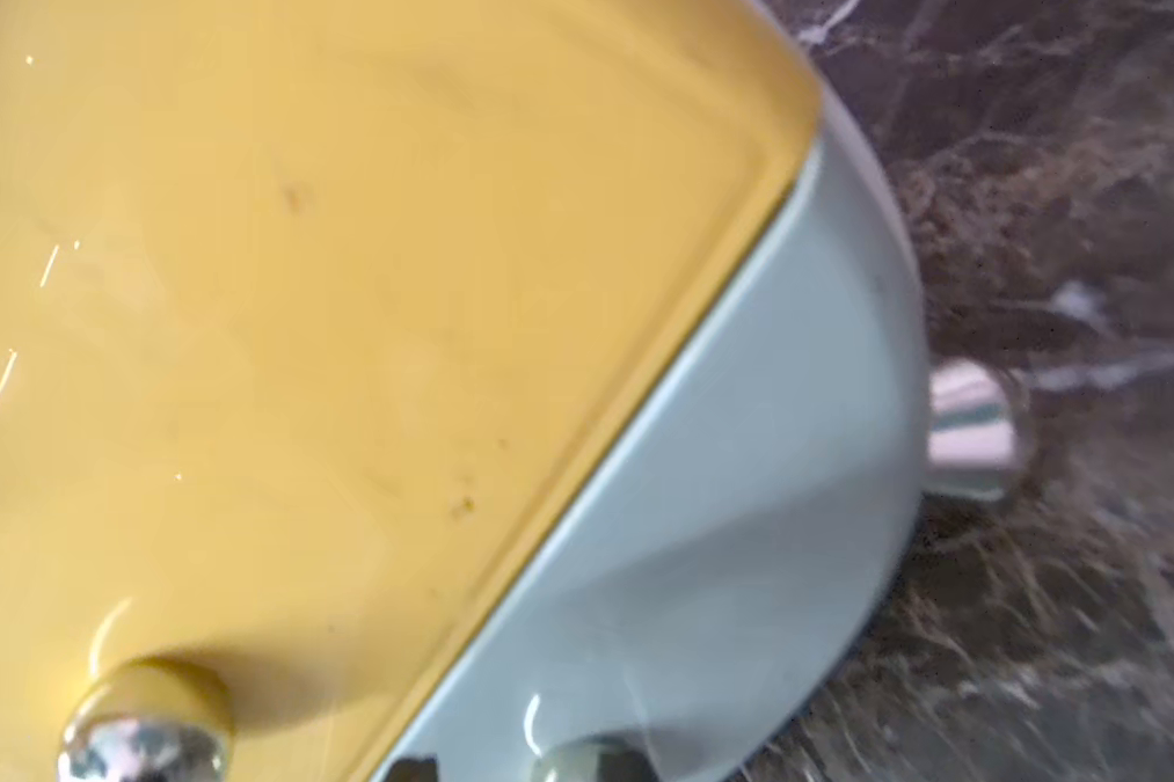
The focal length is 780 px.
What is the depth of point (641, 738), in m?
0.143
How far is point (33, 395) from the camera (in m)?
0.076
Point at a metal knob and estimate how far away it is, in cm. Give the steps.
Position in the image: (153, 724)
Opposite edges: (64, 736), (225, 776)
Apparent size = sqrt((225 - 64)^2 + (776 - 736)^2) = 166 px
Real size ≈ 2.2 cm
Depth = focal length * real size / apparent size = 780 * 2.2 / 166 = 10.3 cm
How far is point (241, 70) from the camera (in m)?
0.061
